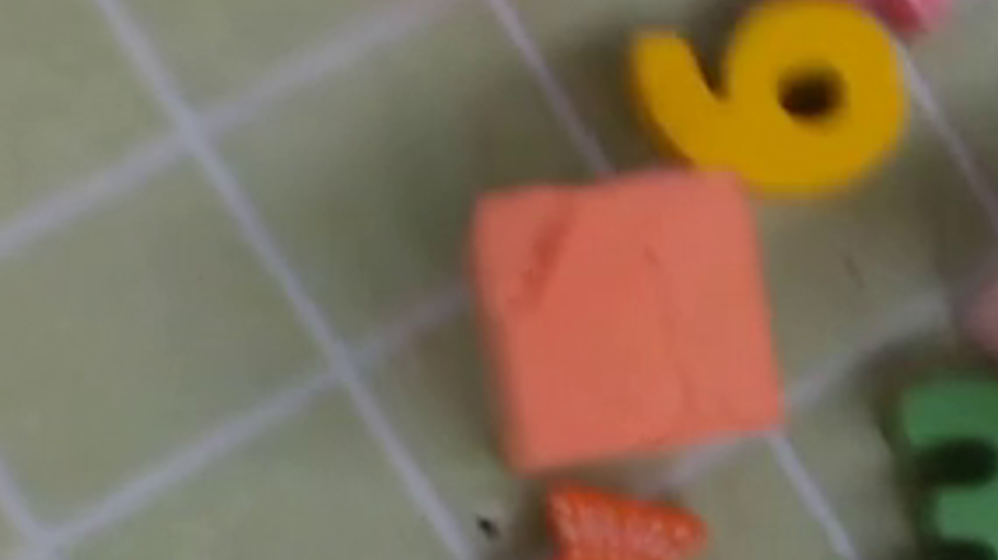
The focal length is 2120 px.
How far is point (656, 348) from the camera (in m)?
0.292
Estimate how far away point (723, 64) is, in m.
0.333
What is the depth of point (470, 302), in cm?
32.1
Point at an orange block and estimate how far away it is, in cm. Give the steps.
Position in the image: (618, 288)
Edge pixels: (489, 336), (766, 293)
Apparent span = sqrt((766 - 489)^2 + (336 - 293)^2) = 280 px
Real span ≈ 3.9 cm
Depth = focal length * real span / apparent span = 2120 * 3.9 / 280 = 29.5 cm
